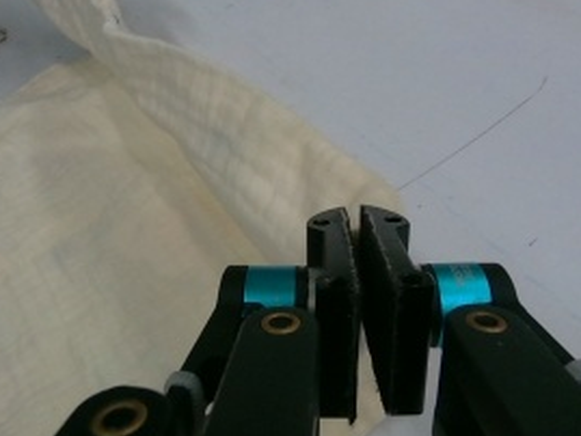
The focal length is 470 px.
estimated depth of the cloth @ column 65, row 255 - 21.9 centimetres
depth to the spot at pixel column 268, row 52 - 28.0 centimetres
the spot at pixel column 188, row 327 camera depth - 18.9 centimetres
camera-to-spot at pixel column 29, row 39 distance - 33.5 centimetres
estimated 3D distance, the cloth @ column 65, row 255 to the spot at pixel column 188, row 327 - 7.5 centimetres
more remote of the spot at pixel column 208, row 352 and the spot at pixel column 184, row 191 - the spot at pixel column 184, row 191
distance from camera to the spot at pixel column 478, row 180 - 20.8 centimetres
